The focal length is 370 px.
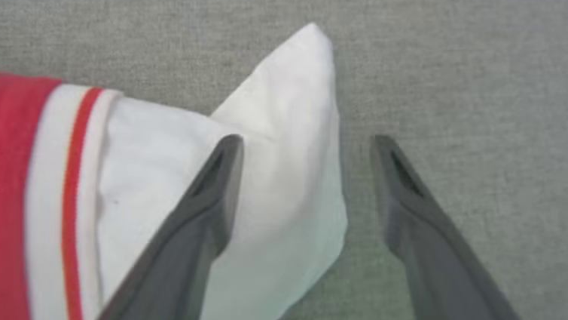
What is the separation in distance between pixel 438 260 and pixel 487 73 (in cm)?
10.2

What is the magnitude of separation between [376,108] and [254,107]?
4.7cm

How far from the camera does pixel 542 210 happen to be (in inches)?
5.31

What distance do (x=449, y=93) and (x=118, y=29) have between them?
13.0 cm

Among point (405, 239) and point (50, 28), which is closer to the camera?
point (405, 239)

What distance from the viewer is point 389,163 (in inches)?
3.71

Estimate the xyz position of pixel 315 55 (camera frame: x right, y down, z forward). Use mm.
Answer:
(11, -37, 126)

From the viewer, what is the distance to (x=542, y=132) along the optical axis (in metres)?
0.14

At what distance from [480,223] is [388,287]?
4.1 cm

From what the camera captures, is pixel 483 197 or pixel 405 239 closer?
pixel 405 239

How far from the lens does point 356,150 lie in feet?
0.44

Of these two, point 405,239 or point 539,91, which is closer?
point 405,239

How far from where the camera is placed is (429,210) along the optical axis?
0.08 meters

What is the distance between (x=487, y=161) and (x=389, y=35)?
6.2 cm

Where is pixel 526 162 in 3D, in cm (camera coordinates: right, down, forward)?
(9.3, 0.1, 13.7)

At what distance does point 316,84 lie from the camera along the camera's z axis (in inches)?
4.78

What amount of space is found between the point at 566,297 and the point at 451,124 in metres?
0.07

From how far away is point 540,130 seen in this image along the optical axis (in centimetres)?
14.0

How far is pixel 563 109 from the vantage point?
142mm

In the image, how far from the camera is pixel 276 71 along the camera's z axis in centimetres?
12.7

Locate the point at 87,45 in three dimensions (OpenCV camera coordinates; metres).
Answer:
(-0.073, -0.042, 0.136)
